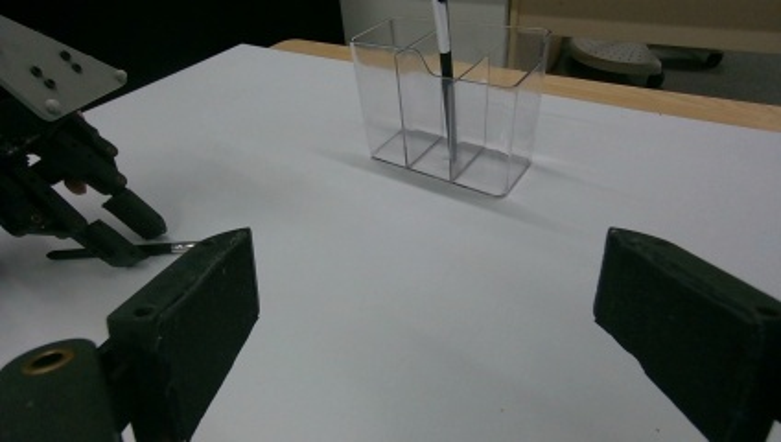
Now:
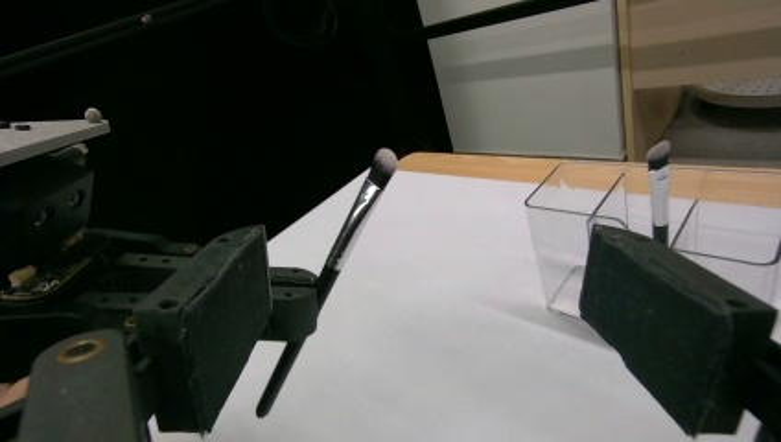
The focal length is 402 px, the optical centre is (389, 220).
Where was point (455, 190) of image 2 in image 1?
[320, 68]
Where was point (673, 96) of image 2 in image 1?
[552, 48]
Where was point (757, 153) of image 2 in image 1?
hidden
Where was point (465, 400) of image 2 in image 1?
[279, 219]
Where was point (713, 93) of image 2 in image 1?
[583, 52]
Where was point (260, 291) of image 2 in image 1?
on the gripper
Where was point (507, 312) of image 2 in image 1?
[336, 159]
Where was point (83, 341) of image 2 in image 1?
on the gripper
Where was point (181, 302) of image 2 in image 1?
on the gripper
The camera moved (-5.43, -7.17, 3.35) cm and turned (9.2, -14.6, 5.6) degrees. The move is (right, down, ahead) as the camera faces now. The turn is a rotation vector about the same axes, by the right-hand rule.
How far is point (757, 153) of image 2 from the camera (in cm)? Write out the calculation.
In image 1: hidden, so can't triangulate
Depth ≈ 134.1 cm
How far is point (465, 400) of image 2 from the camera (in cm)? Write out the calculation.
In image 1: (279, 219)
Lens distortion: small
Corrected for the turn = (279, 219) rotated by (-9.2, 14.6, -5.6) degrees = (387, 289)
Shift in y = 289 - 400 = -111 px
Pixels from centre = 289 - 220 = 69 px
Depth = (focal length × move down - pixels from centre × move ahead) / shift = (402 × (-7.17) - 69 × 3.35) / (-111) = (-2882.34 - 231.15) / (-111) = -3113.49 / (-111) = 28.0 cm
